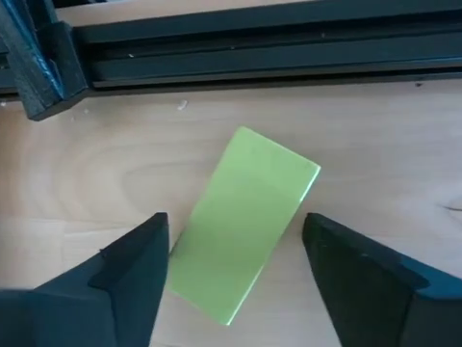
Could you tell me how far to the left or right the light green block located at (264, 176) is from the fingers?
0.7 cm to the right.
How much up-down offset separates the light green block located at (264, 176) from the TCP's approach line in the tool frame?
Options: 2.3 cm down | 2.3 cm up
2.3 cm up
